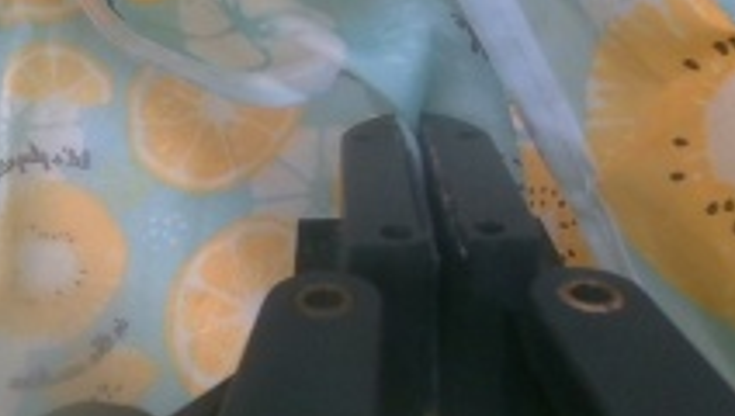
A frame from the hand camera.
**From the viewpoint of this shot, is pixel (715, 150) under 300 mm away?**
Yes

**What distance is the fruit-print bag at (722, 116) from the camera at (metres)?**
About 0.127 m

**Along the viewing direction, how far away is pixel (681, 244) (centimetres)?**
About 13.7 cm

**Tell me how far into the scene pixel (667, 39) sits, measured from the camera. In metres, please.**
About 0.133 m

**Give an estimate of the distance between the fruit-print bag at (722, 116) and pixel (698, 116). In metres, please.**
About 0.004 m

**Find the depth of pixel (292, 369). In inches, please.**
About 2.6 in

